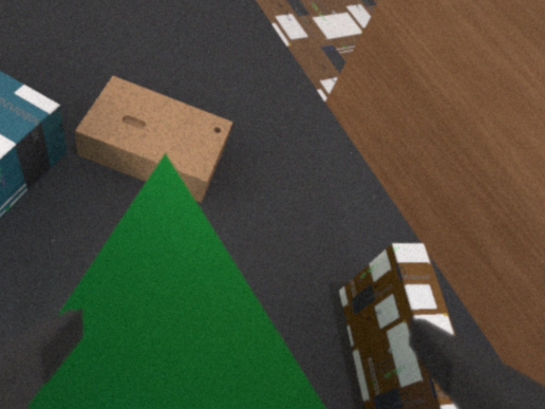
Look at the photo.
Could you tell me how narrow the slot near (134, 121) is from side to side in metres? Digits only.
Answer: 0.009
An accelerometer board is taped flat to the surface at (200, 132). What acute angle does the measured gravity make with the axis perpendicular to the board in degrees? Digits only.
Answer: 0
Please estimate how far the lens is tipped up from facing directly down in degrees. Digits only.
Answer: 35
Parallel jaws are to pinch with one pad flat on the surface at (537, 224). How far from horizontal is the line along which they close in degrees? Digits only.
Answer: 0
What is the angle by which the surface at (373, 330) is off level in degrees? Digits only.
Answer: 90
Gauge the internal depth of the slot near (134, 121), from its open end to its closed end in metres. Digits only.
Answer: 0.005
